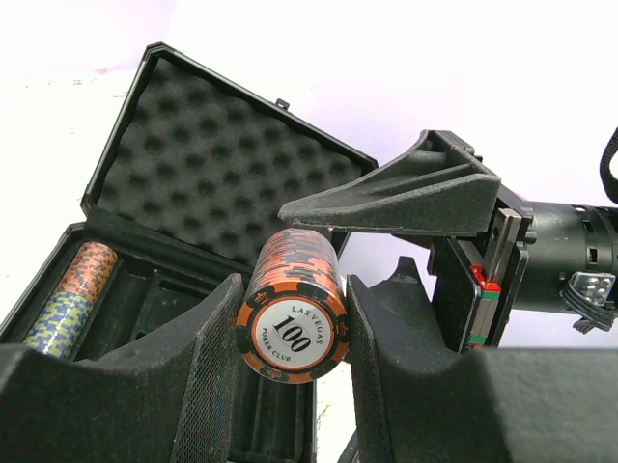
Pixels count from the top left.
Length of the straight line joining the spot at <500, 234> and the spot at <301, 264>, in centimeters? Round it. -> about 8 cm
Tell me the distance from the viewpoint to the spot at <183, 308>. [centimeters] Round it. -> about 47 cm
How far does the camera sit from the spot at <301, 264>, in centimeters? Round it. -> about 14 cm
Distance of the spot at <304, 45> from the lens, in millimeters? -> about 606 mm
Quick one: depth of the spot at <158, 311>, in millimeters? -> about 447 mm
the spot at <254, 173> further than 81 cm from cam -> no
